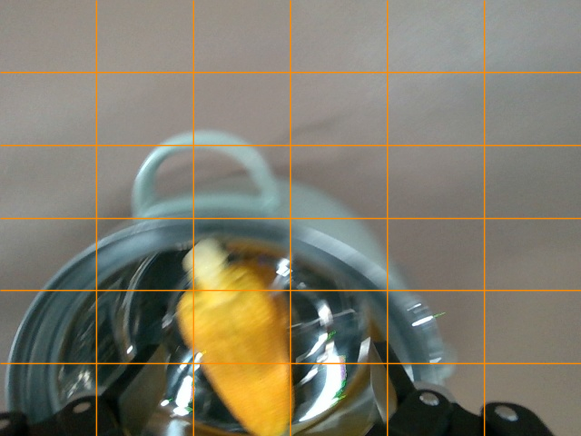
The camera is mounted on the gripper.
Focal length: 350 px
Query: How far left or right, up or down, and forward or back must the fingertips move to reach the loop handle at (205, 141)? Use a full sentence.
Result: To land the fingertips on the loop handle at (205, 141), translate the gripper 0.060 meters to the left, 0.109 meters up and 0.139 meters forward.
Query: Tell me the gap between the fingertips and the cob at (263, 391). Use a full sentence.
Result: Right now, the cob at (263, 391) is 0.057 meters from the gripper tips.
